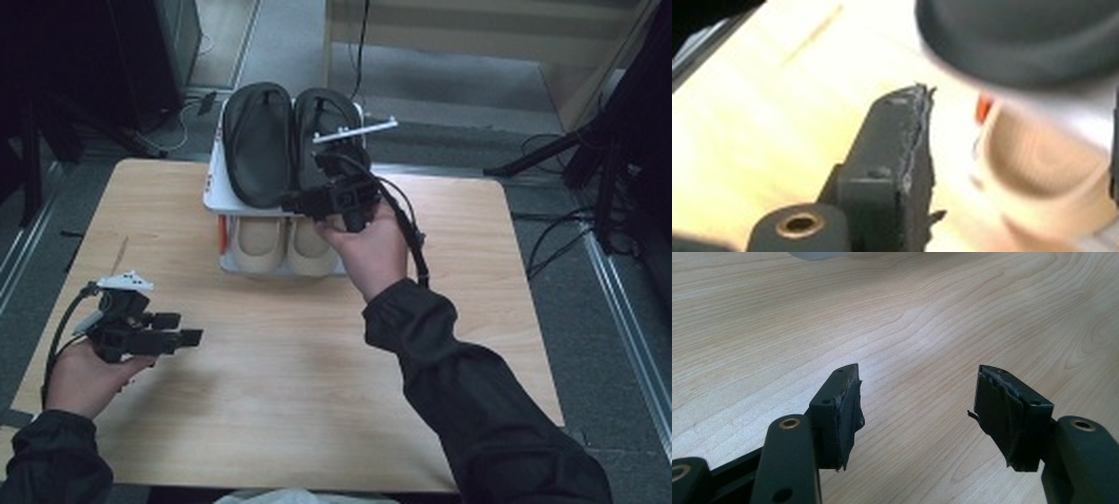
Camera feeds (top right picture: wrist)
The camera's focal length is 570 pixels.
* **line length the beige shoe located at column 1039, row 172 to the point at column 943, row 84:** 0.128 m.
* **the beige shoe located at column 1039, row 172 camera depth:** 0.293 m.
* **closest to lens, the point at column 730, row 115 or the point at column 943, row 84:** The point at column 943, row 84.
* **distance camera to the point at column 855, row 21:** 0.464 m.
* **sensor-to-point at column 953, row 247 distance:** 0.341 m.
* **the point at column 1096, row 32 depth value:** 0.175 m.
* **the point at column 832, row 100 distance from viewpoint:** 0.434 m.
